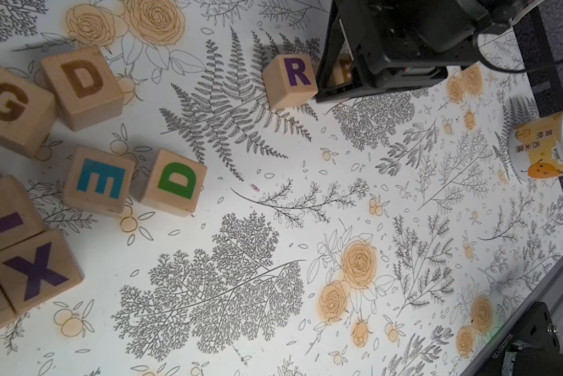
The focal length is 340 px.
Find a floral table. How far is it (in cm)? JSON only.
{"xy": [282, 275], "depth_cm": 26.7}
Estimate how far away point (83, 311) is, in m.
0.199
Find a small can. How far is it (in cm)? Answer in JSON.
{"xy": [550, 146], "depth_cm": 40.9}
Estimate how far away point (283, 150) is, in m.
0.279
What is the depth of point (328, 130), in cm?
30.5
